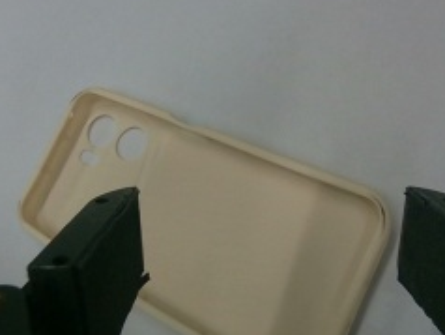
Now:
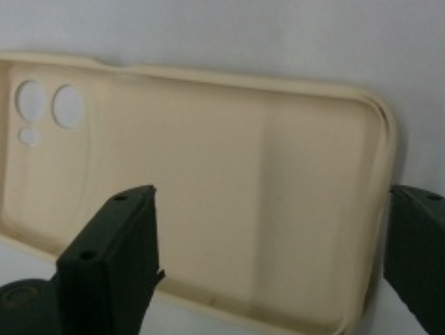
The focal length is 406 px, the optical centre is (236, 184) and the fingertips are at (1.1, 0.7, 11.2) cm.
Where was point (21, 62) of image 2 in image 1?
[108, 100]
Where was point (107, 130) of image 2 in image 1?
[157, 170]
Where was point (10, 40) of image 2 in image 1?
[105, 82]
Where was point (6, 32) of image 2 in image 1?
[103, 76]
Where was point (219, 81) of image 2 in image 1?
[262, 156]
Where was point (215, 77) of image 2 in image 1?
[260, 152]
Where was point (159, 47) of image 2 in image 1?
[222, 121]
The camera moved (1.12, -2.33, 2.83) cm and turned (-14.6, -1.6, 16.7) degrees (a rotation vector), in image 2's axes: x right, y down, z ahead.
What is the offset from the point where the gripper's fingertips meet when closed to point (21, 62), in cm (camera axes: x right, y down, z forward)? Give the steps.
Same point in image 1: (108, 100)
Lens distortion: small
Without the rotation = (108, 100) rotated by (14.6, 1.6, -16.7) degrees = (75, 30)
Disparity in x = 75 - 21 = 54 px
Pixels from centre = 75 - 236 = -161 px
Depth = (focal length * move right - pixels from centre * move ahead) / disparity = (406 * 1.12 - (-161) * 2.83) / 54 = (454.72 - (-455.63)) / 54 = 910.35 / 54 = 16.9 cm
Right of the camera ~ -9.1 cm
Down from the camera ~ -5.1 cm
Offset = (right, down, depth) - fingertips = (-9.1, -5.1, 16.9) - (1.1, 0.7, 11.2) = (-10.2, -5.8, 5.7) cm
Would the fingertips close on that exact spot? no
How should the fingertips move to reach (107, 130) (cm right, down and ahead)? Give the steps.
Same point in image 1: (157, 170)
Lens distortion: small
Without the rotation = (157, 170) rotated by (14.6, 1.6, -16.7) degrees = (150, 88)
Disparity in x = 150 - 107 = 43 px
Pixels from centre = 150 - 236 = -86 px
Depth = (focal length * move right - pixels from centre * move ahead) / disparity = (406 * 1.12 - (-86) * 2.83) / 43 = (454.72 - (-243.38)) / 43 = 698.1 / 43 = 16.2 cm
Right of the camera = (x - centre x) * depth / focal length = (107 - 236) * 16.2 / 406 = -5.1 cm
Down from the camera = (y - centre y) * depth / focal length = (130 - 184) * 16.2 / 406 = -2.2 cm
Offset = (right, down, depth) - fingertips = (-5.1, -2.2, 16.2) - (1.1, 0.7, 11.2) = (-6.2, -2.9, 5.0) cm
Would the fingertips close on that exact spot? no
